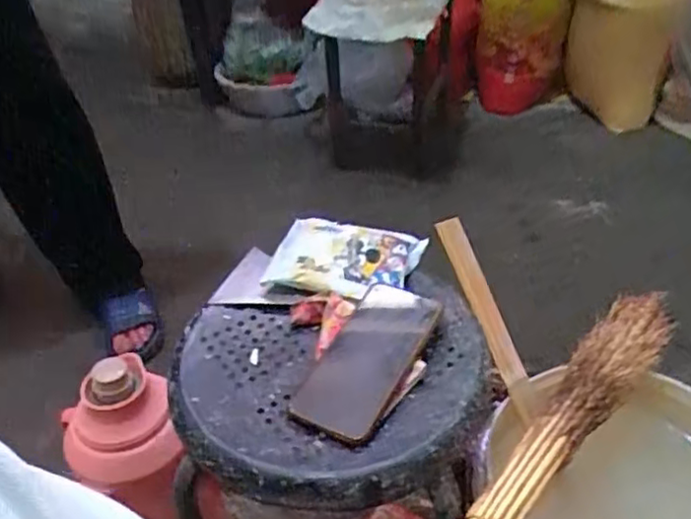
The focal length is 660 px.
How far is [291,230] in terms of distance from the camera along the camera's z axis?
26.98 inches

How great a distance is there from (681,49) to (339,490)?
1.561 m

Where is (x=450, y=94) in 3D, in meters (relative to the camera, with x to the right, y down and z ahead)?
(0.294, -0.460, 1.828)

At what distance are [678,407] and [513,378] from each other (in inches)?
6.19

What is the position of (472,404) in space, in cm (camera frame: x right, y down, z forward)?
(10.5, 12.0, 54.3)

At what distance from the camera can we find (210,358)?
0.633 meters

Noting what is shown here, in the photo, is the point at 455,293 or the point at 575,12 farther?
the point at 575,12

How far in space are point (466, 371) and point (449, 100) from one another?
4.582 ft

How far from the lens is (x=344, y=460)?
0.519 meters

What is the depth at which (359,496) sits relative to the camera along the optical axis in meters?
0.509

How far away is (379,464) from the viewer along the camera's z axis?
1.680 ft

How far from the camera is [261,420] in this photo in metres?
0.566

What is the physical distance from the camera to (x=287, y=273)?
670 millimetres

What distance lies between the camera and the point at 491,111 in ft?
6.090

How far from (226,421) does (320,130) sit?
1.697 m

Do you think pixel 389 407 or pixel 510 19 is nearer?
pixel 389 407

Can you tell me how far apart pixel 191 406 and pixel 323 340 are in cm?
13.1

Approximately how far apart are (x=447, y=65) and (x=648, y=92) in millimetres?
514

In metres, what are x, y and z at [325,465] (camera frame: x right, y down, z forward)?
(-0.016, 0.162, 0.517)

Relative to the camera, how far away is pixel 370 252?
2.220ft

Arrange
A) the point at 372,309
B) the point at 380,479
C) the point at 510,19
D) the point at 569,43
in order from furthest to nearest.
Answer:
the point at 569,43 > the point at 510,19 > the point at 372,309 > the point at 380,479

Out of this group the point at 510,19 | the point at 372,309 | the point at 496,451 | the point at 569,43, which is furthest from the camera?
the point at 569,43
